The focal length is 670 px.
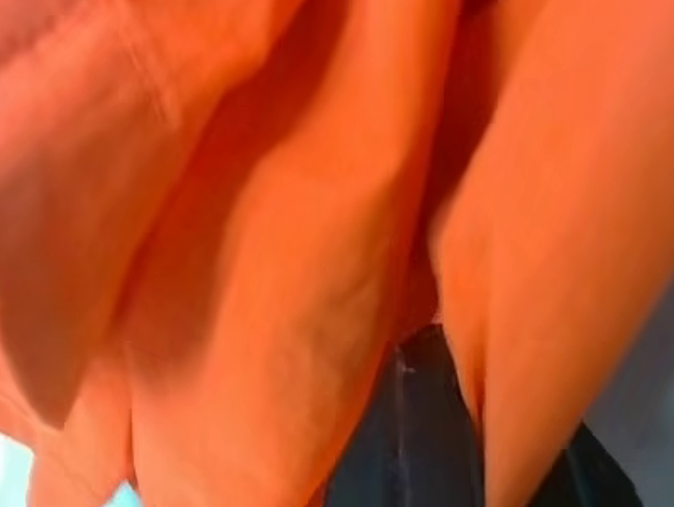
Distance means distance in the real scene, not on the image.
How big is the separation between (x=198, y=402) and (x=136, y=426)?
0.092ft

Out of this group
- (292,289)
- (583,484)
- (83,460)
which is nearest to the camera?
(583,484)

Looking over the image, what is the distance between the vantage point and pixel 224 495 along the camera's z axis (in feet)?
0.347

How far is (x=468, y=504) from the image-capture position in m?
0.059

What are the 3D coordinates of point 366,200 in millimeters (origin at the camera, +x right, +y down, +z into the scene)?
(3, -6, 77)

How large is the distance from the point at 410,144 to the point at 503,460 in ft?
0.118

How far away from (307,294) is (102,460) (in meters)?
0.096

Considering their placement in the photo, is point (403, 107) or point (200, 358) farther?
point (200, 358)

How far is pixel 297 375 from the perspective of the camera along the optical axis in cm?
8.7

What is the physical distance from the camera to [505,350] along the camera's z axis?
0.212 feet

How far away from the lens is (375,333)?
0.275 feet

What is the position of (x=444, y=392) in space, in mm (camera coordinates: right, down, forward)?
(11, 14, 68)

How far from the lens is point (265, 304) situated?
0.283 ft

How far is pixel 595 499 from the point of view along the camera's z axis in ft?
0.200

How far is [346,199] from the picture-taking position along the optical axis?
3.06 inches

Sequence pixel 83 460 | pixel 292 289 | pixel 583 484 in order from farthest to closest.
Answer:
1. pixel 83 460
2. pixel 292 289
3. pixel 583 484

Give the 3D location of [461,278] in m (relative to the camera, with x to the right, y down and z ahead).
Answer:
(0.014, 0.003, 0.072)

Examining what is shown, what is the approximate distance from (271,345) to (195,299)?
0.016 metres

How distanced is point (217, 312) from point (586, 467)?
53mm

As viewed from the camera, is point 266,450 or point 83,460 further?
point 83,460

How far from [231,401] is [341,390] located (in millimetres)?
19

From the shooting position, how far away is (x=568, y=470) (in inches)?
2.48

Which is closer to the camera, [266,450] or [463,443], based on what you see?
[463,443]
